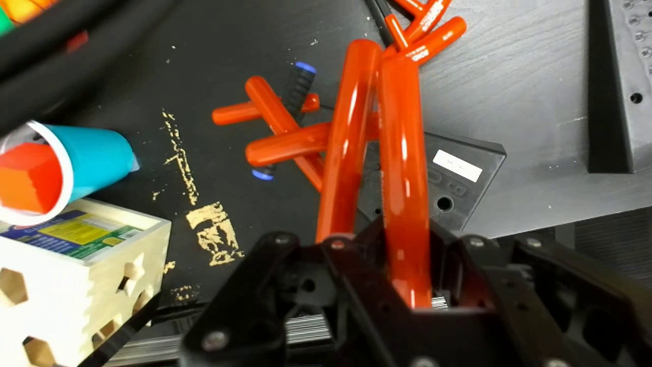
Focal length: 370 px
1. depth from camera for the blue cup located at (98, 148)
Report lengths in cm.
Measured from the camera, the blue cup located at (98, 148) is 39.1 cm away.
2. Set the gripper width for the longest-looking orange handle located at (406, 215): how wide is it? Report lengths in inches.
Side to side, the width of the longest-looking orange handle located at (406, 215) is about 0.7 in.
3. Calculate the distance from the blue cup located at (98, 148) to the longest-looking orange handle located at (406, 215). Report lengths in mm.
A string stretched from the blue cup located at (98, 148) to the longest-looking orange handle located at (406, 215) would measure 372 mm.
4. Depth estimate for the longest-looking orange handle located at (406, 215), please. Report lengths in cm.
The longest-looking orange handle located at (406, 215) appears at a camera distance of 13.9 cm.
